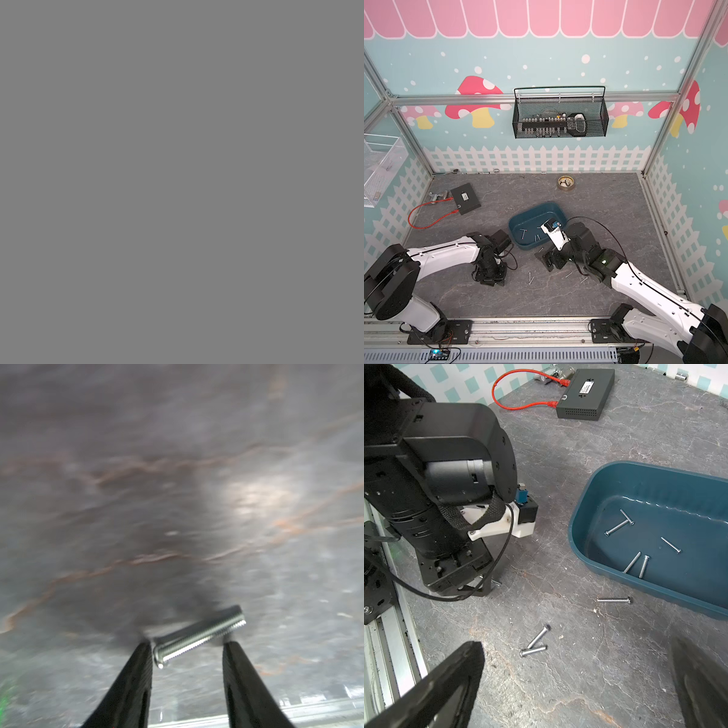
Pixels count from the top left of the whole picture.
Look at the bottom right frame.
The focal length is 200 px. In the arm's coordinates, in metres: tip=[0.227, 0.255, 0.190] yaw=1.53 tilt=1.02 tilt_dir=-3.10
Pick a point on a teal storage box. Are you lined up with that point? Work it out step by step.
Teal storage box: at (698, 603)
Going straight down, the gripper lands at: (594, 667)
Gap right in the image ≈ 0.109 m
Gap up in the image ≈ 0.051 m
Image right, in the arm's axes = (cos(yaw), sin(yaw)) = (cos(1.53), sin(1.53)) = (0.041, 0.999)
Image up, in the arm's axes = (-sin(yaw), cos(yaw)) = (-0.999, 0.041)
Move = gap right × image right + gap up × image up = 0.109 × (0.041, 0.999) + 0.051 × (-0.999, 0.041) = (-0.046, 0.111) m
Target = tip + move = (0.227, 0.255) + (-0.046, 0.111) = (0.181, 0.366) m
Length of the move = √((-0.046)² + 0.111²) = 0.120 m
Lined up (within 0.02 m)? 0.120 ≥ 0.02, so no
